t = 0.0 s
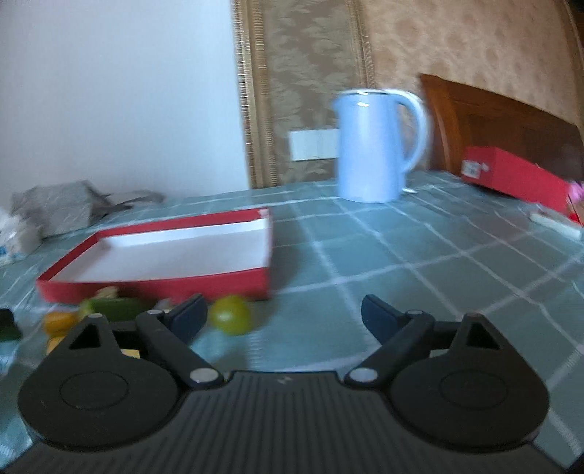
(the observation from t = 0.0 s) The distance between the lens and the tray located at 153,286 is twenty-four centimetres.
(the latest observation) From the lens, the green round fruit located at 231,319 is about twenty centimetres away.
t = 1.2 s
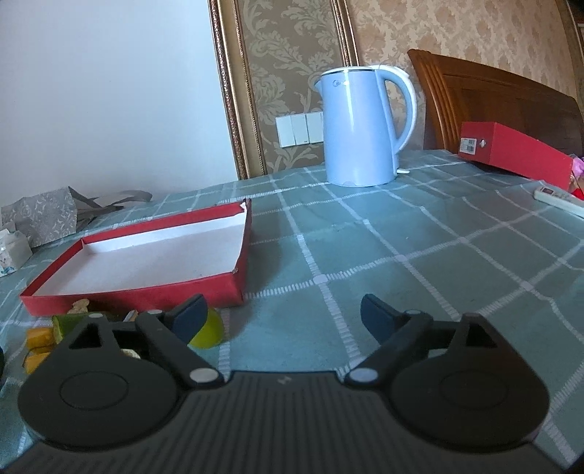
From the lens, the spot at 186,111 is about seventy-four centimetres away.
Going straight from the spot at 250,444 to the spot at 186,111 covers eighty-six centimetres.
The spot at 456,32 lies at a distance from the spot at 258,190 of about one hundred five centimetres.
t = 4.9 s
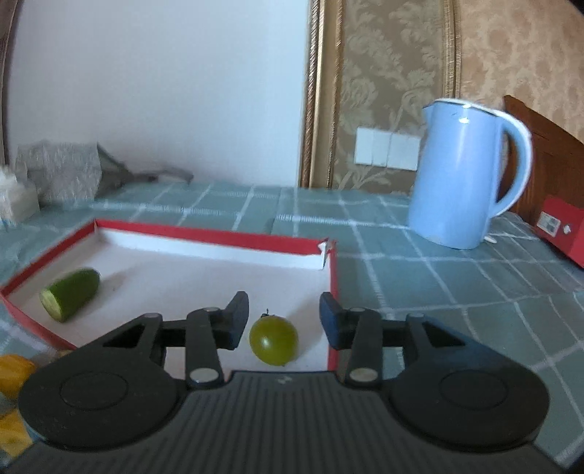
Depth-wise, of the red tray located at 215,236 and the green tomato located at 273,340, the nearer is the green tomato.
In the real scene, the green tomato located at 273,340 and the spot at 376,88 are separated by sixty-two centimetres, point to point.
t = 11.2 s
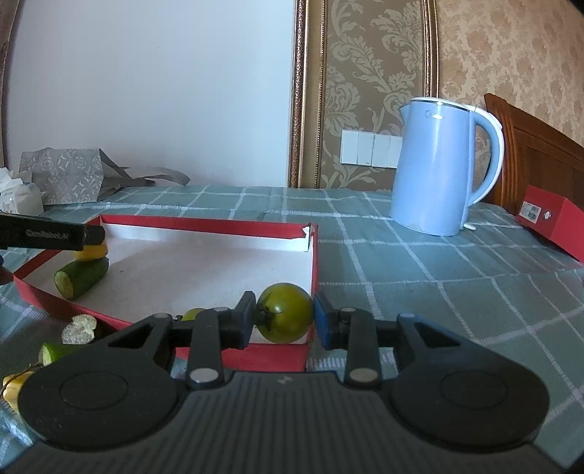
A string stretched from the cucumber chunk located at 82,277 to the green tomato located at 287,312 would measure twenty-two centimetres.
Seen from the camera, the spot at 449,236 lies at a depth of forty-one centimetres.
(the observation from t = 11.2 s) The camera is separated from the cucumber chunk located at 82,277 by twenty-two centimetres.
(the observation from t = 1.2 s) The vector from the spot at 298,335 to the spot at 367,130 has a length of forty-one centimetres.
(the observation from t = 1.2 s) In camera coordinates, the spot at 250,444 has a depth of four centimetres.
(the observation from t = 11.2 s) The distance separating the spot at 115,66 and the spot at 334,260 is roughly eighty-eight centimetres.
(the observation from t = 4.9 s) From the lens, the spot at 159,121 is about sixty-seven centimetres away.
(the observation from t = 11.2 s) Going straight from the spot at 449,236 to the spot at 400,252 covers fourteen centimetres.
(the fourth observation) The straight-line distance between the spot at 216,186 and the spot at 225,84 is thirty-two centimetres.
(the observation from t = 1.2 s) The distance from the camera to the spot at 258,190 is fifty-seven centimetres.
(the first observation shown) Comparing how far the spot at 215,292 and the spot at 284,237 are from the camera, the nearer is the spot at 215,292.
